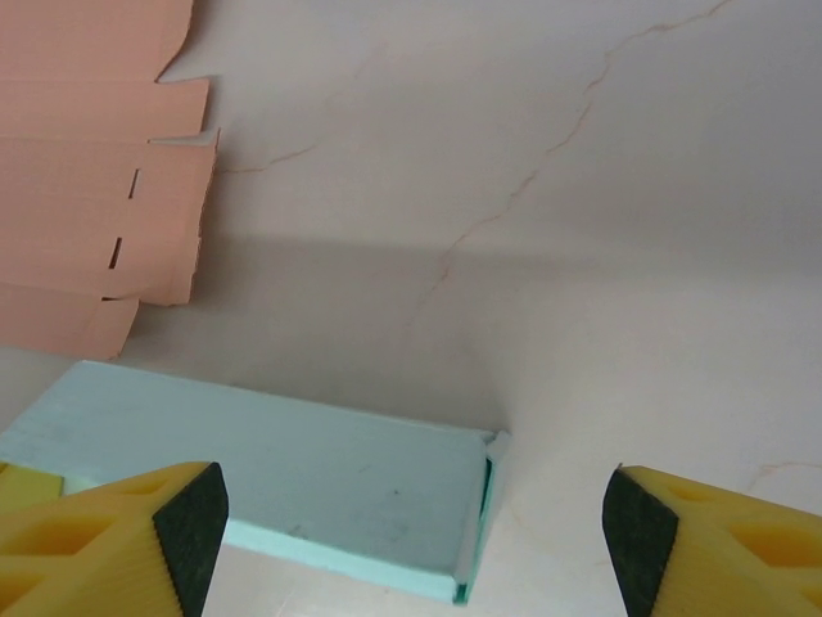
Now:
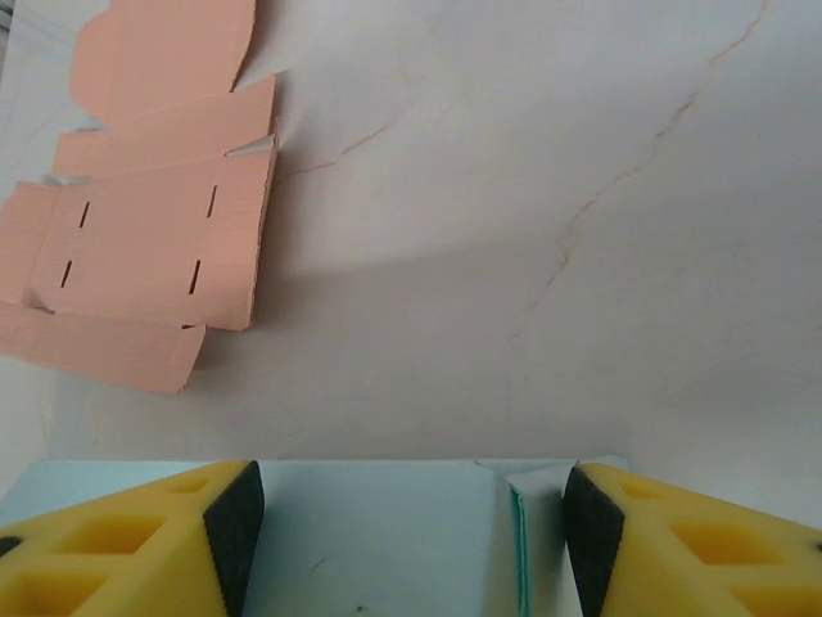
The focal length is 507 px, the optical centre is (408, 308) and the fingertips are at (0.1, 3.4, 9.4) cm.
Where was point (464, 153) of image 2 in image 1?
[373, 182]
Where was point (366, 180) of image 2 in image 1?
[291, 189]
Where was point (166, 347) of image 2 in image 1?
[84, 317]
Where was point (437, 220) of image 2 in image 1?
[349, 230]
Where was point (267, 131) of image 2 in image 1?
[199, 129]
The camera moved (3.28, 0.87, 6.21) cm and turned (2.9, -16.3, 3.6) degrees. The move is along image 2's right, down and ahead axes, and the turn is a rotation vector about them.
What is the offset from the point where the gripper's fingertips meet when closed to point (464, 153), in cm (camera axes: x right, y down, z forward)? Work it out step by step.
Same point in image 1: (373, 182)
Lens distortion: small
With the camera's turn undone = (373, 182) rotated by (-2.9, 16.3, -3.6) degrees = (511, 205)
Disparity in y = 205 - 153 = 52 px
Pixels from centre = 205 - 308 = -103 px
Depth = (focal length · move down - pixels from centre · move ahead) / disparity = (507 · 0.87 - (-103) · 6.21) / 52 = (441.09 - (-639.63)) / 52 = 1080.72 / 52 = 20.8 cm
Right of the camera = (x - centre x) · depth / focal length = (464 - 408) · 20.8 / 507 = 2.3 cm
Down from the camera = (y - centre y) · depth / focal length = (153 - 308) · 20.8 / 507 = -6.4 cm
From the fingertips = (right, down, depth) - fingertips = (2.3, -6.4, 20.8) - (0.1, 3.4, 9.4) = (2.2, -9.8, 11.4) cm
Would closing now pinch that exact spot? no
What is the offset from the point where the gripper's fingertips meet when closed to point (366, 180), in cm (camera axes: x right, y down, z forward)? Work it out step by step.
Same point in image 1: (291, 189)
Lens distortion: small
With the camera's turn undone = (291, 189) rotated by (-2.9, 16.3, -3.6) degrees = (431, 221)
Disparity in x = 431 - 366 = 65 px
Pixels from centre = 431 - 408 = 23 px
Depth = (focal length · move right - pixels from centre · move ahead) / disparity = (507 · 3.28 - 23 · 6.21) / 65 = (1662.96 - 142.83) / 65 = 1520.13 / 65 = 23.4 cm
Right of the camera = (x - centre x) · depth / focal length = (366 - 408) · 23.4 / 507 = -1.9 cm
Down from the camera = (y - centre y) · depth / focal length = (180 - 308) · 23.4 / 507 = -5.9 cm
From the fingertips = (right, down, depth) - fingertips = (-1.9, -5.9, 23.4) - (0.1, 3.4, 9.4) = (-2.0, -9.3, 14.0) cm
Would closing now pinch that exact spot? no
